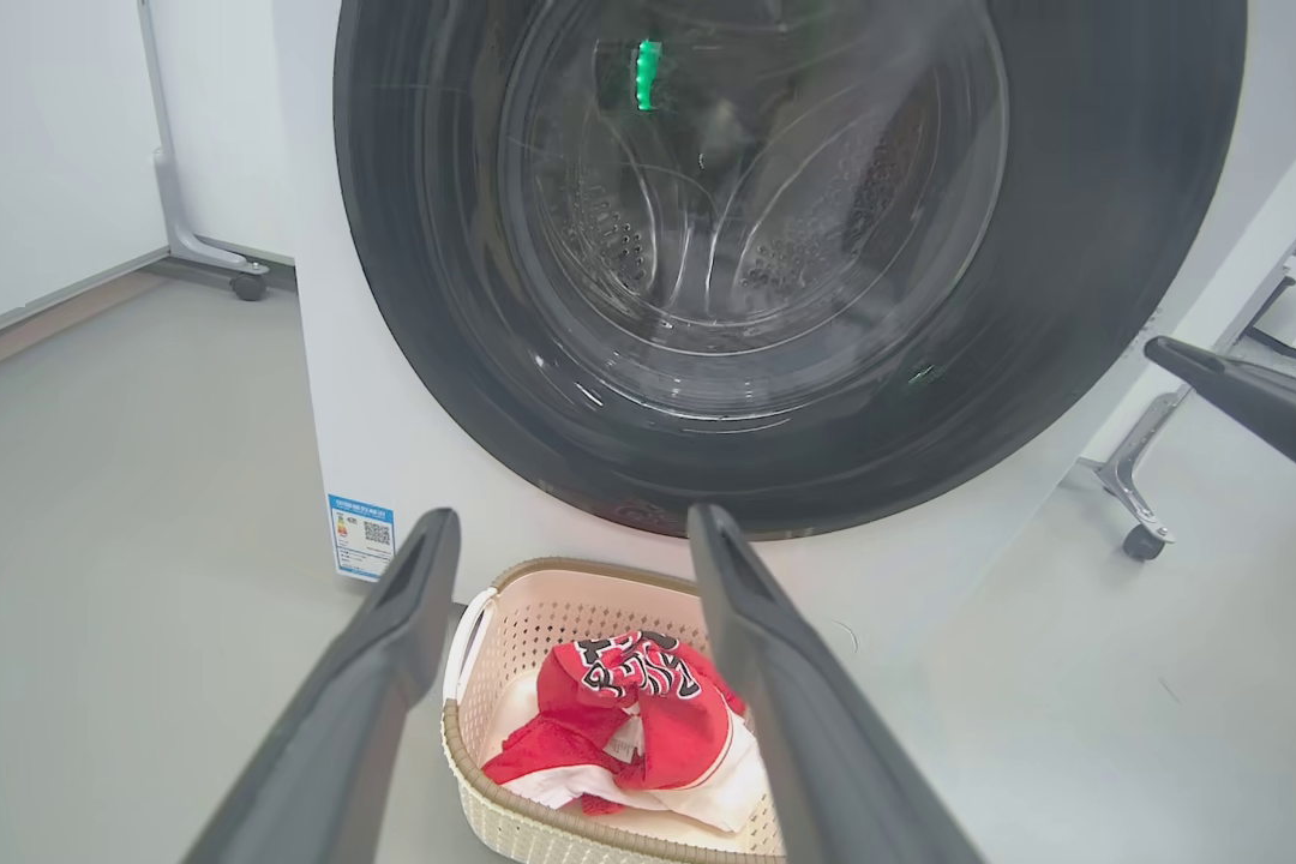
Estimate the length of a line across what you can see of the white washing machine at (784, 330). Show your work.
Physical size ≈ 53.4 cm
Edge pixels: (305, 330), (1140, 330)
Apparent size = 1140 - 305 = 835 px
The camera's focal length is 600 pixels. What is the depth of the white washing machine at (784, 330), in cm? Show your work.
Distance from the camera = focal length × physical size / apparent size = 600 × 53.4 / 835 = 38.4 cm
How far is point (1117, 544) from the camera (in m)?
0.91
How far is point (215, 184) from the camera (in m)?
1.12
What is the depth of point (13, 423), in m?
0.76
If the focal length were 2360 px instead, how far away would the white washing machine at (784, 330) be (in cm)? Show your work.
Distance from the camera = focal length × physical size / apparent size = 2360 × 53.4 / 835 = 150.9 cm
